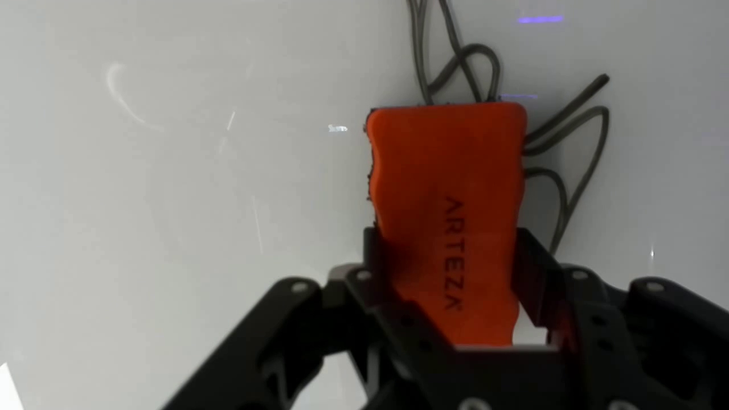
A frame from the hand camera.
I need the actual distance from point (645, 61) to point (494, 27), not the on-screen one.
0.062 m
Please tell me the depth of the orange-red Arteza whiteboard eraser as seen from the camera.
0.147 m
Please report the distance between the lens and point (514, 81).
0.162 m
